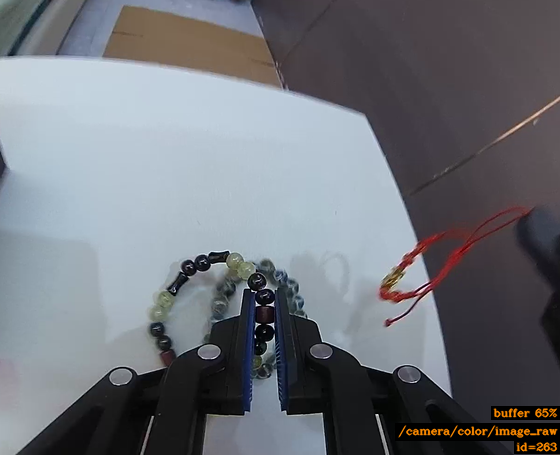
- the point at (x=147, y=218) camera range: 5 inches
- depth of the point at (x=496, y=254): 18 inches
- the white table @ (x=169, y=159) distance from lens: 6 inches
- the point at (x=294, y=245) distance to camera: 7 inches
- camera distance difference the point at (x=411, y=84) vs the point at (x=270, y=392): 19 inches
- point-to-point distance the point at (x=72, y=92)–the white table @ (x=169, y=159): 3 inches
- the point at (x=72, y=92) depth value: 5 inches
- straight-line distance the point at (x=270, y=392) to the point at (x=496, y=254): 22 inches
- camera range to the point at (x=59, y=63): 5 inches
